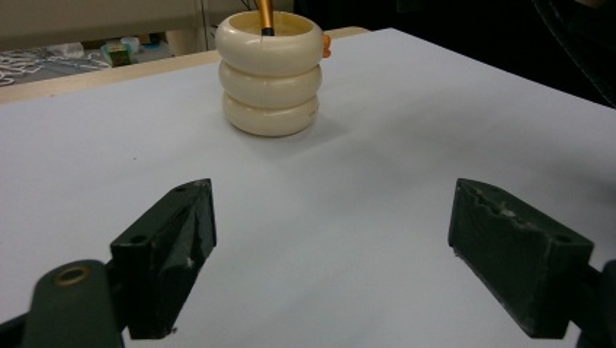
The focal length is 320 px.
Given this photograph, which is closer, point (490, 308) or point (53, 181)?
point (490, 308)

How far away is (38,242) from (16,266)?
1.8 cm

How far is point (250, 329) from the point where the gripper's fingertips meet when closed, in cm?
11.3

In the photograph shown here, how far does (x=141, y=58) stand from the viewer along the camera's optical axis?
202.3 cm

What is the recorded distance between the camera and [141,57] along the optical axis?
203.6cm

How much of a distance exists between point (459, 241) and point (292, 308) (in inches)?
4.99

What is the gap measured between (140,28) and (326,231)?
5.375 ft

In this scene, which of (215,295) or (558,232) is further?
(215,295)

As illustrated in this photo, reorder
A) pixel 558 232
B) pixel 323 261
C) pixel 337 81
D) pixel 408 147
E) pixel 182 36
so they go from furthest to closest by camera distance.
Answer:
pixel 182 36, pixel 337 81, pixel 408 147, pixel 323 261, pixel 558 232

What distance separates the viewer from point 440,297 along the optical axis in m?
0.206

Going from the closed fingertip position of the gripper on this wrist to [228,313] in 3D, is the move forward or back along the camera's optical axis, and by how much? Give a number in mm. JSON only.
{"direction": "forward", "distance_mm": 72}

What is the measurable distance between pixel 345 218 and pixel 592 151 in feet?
1.028

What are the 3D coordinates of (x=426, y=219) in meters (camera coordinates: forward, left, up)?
(0.257, -0.096, -0.037)

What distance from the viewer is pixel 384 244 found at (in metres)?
0.235

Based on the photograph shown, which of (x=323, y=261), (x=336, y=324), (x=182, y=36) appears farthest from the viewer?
(x=182, y=36)

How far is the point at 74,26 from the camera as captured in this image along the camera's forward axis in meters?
1.317

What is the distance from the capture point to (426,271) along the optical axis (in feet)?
0.722

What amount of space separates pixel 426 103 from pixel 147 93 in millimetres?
348

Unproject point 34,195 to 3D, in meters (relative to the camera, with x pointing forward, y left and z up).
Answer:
(0.239, 0.210, -0.016)

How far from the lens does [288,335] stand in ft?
0.588

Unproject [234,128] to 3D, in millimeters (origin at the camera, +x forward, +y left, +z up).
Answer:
(333, 78, 49)

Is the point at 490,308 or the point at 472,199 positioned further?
the point at 490,308

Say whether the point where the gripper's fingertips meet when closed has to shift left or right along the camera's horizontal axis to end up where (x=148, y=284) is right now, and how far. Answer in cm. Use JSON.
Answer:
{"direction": "left", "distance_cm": 4.2}

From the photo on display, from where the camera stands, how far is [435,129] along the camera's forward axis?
364mm

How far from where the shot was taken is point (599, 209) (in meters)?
0.282

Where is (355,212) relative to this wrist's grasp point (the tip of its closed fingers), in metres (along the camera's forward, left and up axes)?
(0.143, -0.029, -0.024)

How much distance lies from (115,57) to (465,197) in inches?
92.13
